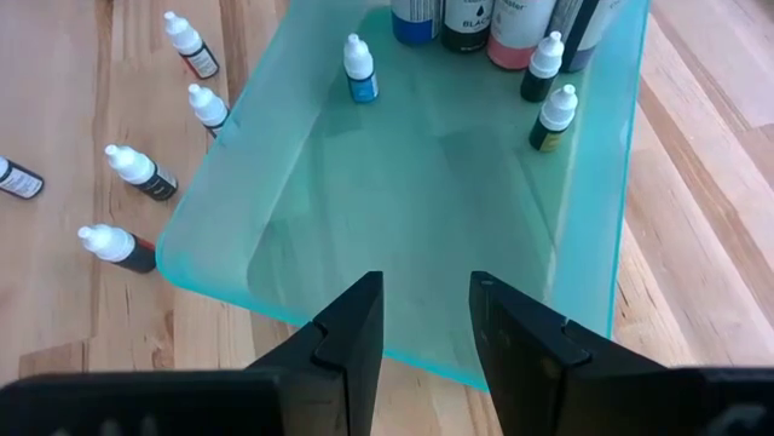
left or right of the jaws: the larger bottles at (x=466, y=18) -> My answer: right.
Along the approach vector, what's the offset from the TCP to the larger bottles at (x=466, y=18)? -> About 7.2 inches along the axis.
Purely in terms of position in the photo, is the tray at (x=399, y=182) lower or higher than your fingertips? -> The tray at (x=399, y=182) is higher in the photo.
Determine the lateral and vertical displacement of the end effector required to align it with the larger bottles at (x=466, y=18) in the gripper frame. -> You'd move 1.4 inches to the right and 3.5 inches up.
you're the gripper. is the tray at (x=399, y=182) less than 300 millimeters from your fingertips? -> Yes.
